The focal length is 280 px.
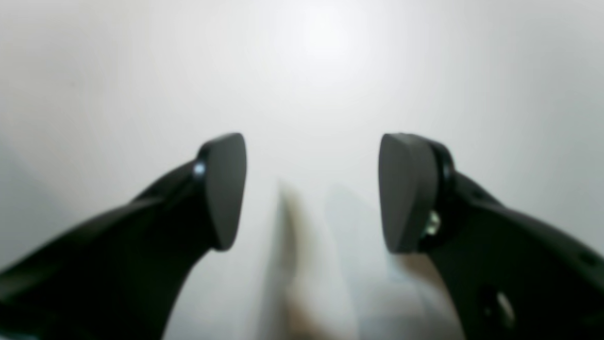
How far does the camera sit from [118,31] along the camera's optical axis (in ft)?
0.652

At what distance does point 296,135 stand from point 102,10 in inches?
6.67

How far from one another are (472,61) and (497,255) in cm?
11.0

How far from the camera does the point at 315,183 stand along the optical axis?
16.2 cm

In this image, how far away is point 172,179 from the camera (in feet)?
0.270

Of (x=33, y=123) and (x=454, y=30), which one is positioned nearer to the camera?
(x=454, y=30)

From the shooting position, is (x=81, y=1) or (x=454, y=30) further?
(x=81, y=1)

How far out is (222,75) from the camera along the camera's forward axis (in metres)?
0.176

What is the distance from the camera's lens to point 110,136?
207mm

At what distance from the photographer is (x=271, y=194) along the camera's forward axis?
6.74 inches

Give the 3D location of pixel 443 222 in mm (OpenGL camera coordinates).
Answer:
(40, -15, -78)

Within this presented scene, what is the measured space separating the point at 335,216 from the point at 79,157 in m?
0.199

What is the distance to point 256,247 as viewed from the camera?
17.7 cm

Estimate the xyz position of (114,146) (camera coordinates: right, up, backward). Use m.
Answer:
(-0.134, 0.017, -0.207)

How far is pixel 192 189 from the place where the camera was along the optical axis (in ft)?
0.263

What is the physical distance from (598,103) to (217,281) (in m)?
0.228

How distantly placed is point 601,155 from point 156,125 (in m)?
0.248

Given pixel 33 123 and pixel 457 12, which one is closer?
pixel 457 12

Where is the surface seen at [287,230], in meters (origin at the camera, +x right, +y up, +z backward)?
(-0.008, -0.036, -0.170)

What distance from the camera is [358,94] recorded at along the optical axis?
152mm

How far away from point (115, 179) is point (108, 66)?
8.0cm
